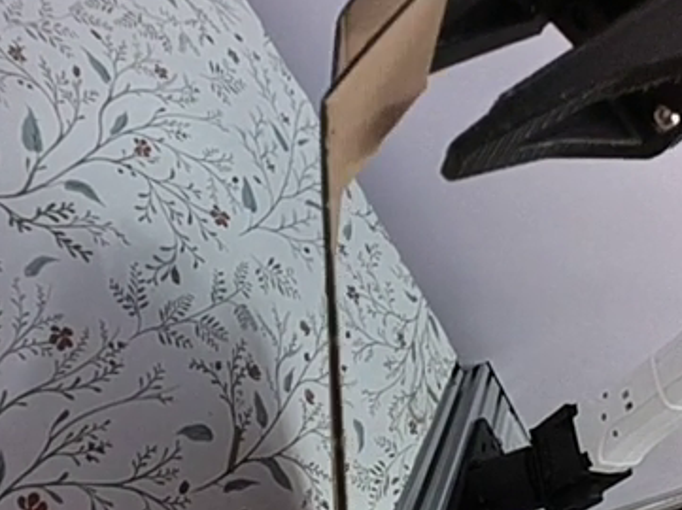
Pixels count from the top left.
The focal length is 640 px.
(1) Depth-wise, which is further back, point (590, 116) or point (106, 2)?
Solution: point (106, 2)
(2) Judging from the image, how far is point (420, 231) from point (4, 155)?
Solution: about 51.7 centimeters
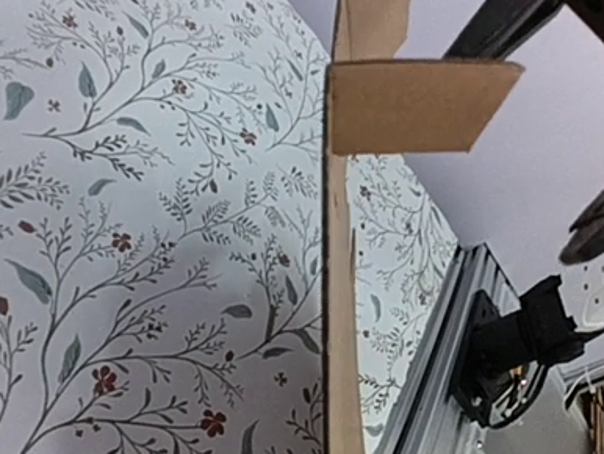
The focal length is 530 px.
(3) Depth-wise, which is further back, point (94, 310) or point (413, 360)?
Solution: point (413, 360)
(4) Judging from the image, how far is point (504, 257) from point (514, 365)?
Solution: about 25.4 centimeters
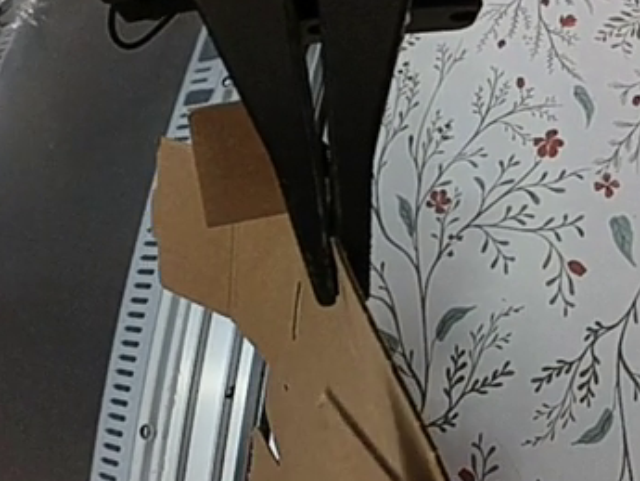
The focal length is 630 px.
(5) Depth-wise, which is further back, point (555, 400) or point (498, 158)?
Solution: point (498, 158)
(6) Judging from the image, how far is point (498, 158) from point (570, 253)?
Solution: about 7.8 centimeters
